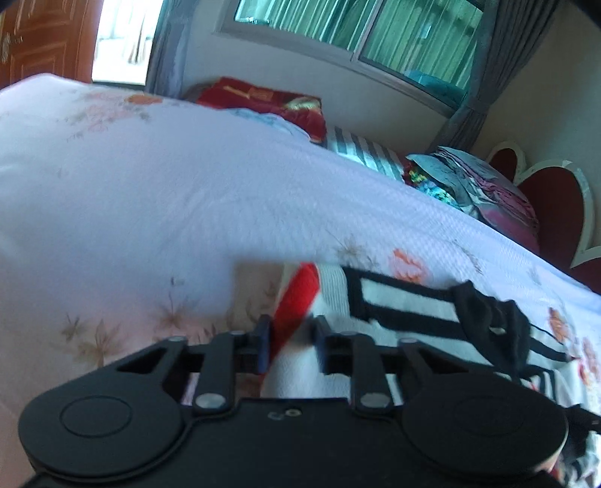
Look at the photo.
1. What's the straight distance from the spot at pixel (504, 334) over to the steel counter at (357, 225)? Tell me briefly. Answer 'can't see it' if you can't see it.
can't see it
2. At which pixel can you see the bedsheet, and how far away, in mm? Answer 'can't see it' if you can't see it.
(151, 205), 195 millimetres
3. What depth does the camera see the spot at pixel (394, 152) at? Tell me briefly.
Roughly 1553 millimetres.
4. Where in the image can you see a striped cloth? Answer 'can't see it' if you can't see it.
(360, 153)
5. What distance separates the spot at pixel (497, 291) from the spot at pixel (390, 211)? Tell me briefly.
About 180 millimetres.
